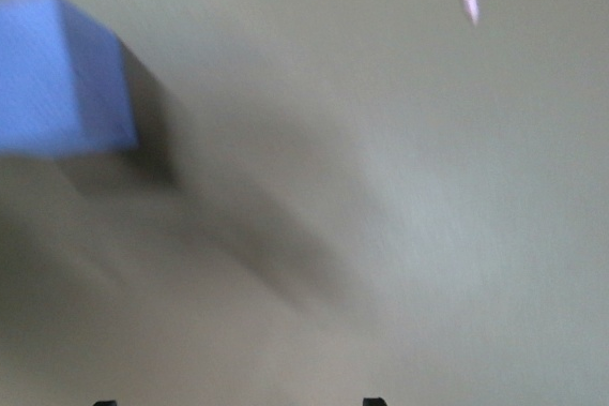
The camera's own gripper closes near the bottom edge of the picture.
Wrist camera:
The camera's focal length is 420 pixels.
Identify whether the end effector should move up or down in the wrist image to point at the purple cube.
Move up in the image.
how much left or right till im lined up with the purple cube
91 mm left, approximately.
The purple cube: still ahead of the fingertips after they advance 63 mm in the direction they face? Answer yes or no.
No.
